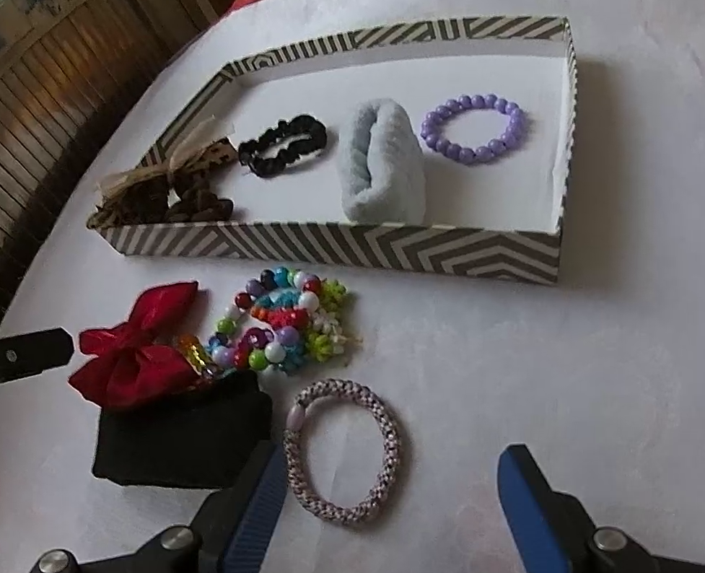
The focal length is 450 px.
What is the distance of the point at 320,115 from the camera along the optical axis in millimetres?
332

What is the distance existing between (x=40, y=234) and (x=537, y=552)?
677 mm

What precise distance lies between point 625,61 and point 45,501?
530 millimetres

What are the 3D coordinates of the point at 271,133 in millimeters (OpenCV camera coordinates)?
(-64, -120, 327)

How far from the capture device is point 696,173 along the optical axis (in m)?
0.189

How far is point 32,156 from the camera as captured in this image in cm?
49.6

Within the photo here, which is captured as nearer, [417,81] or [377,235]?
[377,235]

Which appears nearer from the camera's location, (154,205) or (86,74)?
(154,205)

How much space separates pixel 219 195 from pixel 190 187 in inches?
0.95

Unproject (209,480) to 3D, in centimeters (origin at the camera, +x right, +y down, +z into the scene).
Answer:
(-6.4, 8.3, 17.3)

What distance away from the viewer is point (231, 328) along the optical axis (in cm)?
23.3

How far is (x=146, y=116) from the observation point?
50.2cm

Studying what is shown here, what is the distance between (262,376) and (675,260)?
20.9 cm

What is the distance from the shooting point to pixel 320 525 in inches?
6.39

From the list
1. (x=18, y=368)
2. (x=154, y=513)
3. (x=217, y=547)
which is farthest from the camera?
(x=154, y=513)

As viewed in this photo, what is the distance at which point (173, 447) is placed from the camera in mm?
182

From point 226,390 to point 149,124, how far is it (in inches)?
16.88

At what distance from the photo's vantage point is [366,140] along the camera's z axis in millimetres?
220

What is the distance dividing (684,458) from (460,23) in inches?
12.89

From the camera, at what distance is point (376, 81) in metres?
0.337

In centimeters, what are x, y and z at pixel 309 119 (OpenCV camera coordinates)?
(-3.3, -12.4, 31.0)

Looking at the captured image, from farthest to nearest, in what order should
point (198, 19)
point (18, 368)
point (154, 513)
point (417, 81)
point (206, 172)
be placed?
point (198, 19) → point (206, 172) → point (417, 81) → point (154, 513) → point (18, 368)

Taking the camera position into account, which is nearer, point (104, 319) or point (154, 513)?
point (154, 513)
